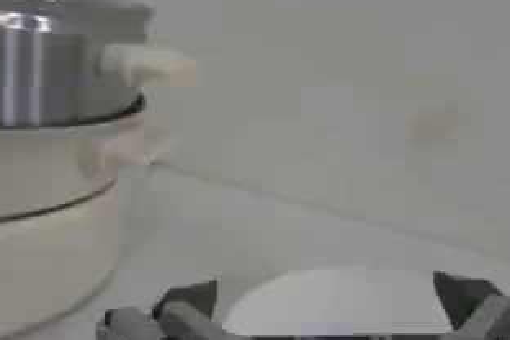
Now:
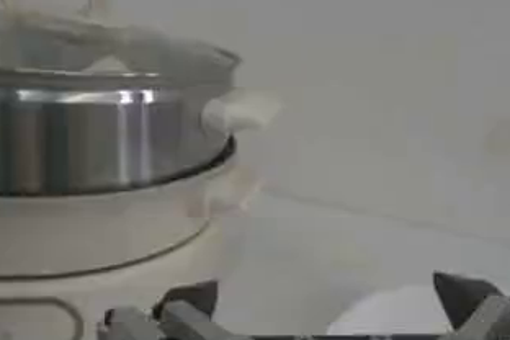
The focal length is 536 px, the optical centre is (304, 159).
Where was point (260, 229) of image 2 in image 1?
[175, 213]
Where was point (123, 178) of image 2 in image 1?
[8, 116]
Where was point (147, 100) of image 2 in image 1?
[43, 29]
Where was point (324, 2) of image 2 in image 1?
out of view
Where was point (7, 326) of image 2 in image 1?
out of view
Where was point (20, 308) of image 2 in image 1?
out of view
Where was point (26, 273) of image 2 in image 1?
out of view
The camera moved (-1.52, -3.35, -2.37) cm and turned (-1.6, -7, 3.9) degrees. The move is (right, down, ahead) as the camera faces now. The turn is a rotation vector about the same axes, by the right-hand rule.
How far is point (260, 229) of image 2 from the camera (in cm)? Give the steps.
In image 1: (175, 213)
Lens distortion: small
Without the rotation = (175, 213) rotated by (1.6, 7, -3.9) degrees = (246, 203)
Parallax in y = 203 - 229 = -26 px
Pixels from centre = 203 - 159 = 44 px
Depth = (focal length × move down - pixels from centre × move ahead) / parallax = (536 × (-3.35) - 44 × (-2.37)) / (-26) = (-1795.6 - (-104.28)) / (-26) = -1691.32 / (-26) = 65.1 cm
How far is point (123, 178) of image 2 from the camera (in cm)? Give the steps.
In image 1: (8, 116)
Lens distortion: small
Without the rotation = (8, 116) rotated by (1.6, 7, -3.9) degrees = (85, 121)
Parallax in y = 121 - 178 = -57 px
Pixels from centre = 121 - 159 = -38 px
Depth = (focal length × move down - pixels from centre × move ahead) / parallax = (536 × (-3.35) - (-38) × (-2.37)) / (-57) = (-1795.6 - 90.06) / (-57) = -1885.66 / (-57) = 33.1 cm
